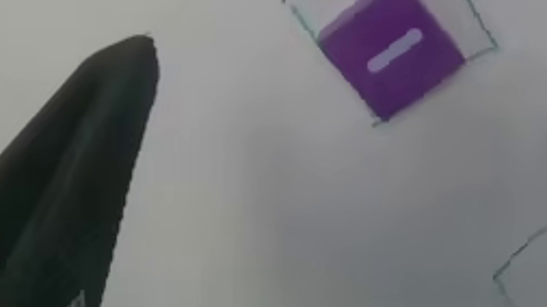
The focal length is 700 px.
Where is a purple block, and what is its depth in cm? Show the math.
Location: (390, 48)
Endpoints: (356, 5), (425, 93)
Size in the image = √((425 − 356)² + (93 − 5)²) = 112 px
Actual size ≈ 3.2 cm
Depth = focal length × actual size / size in the image = 700 × 3.2 / 112 = 20.0 cm
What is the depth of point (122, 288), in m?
0.236
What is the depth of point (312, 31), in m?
0.208
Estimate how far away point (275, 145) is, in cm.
21.9
